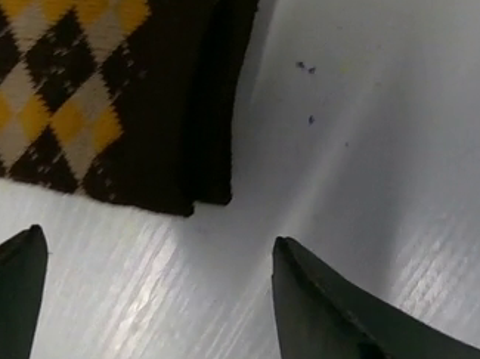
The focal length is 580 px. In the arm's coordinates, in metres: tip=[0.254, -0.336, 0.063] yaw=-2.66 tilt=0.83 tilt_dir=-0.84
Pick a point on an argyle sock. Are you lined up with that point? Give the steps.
Argyle sock: pixel (73, 71)
Spot straight below the gripper: (200, 221)
Error right in the picture ≈ -0.040 m
Error up in the picture ≈ 0.048 m
Picture right, in the arm's axes = (cos(yaw), sin(yaw)) = (cos(-2.66), sin(-2.66)) = (-0.886, -0.463)
Picture up, in the arm's axes = (-sin(yaw), cos(yaw)) = (0.463, -0.886)
Move = error right × picture right + error up × picture up = -0.040 × (-0.886, -0.463) + 0.048 × (0.463, -0.886) = (0.058, -0.024) m
Target = tip + move = (0.254, -0.336) + (0.058, -0.024) = (0.312, -0.360) m
Distance to move = √(0.058² + (-0.024)²) = 0.063 m
Lined up (within 0.02 m)? 0.063 ≥ 0.02, so no
